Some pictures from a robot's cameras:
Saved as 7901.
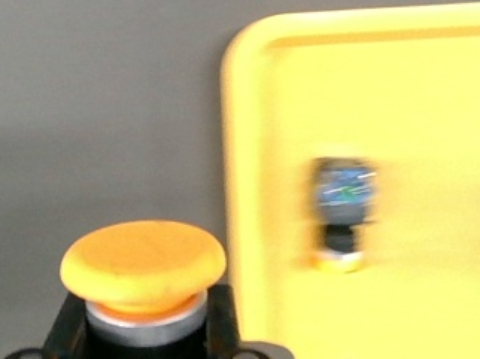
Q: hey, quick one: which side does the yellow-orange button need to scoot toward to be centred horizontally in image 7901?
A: right
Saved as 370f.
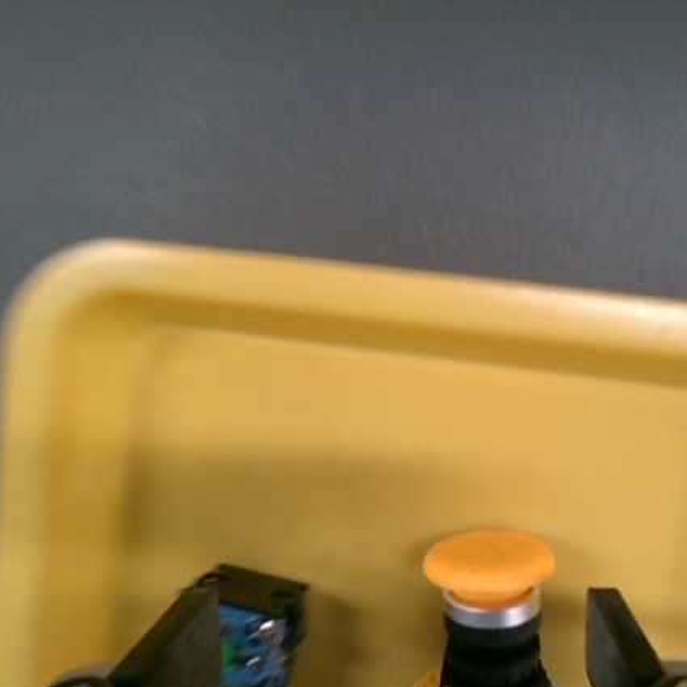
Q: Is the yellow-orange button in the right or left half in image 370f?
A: right
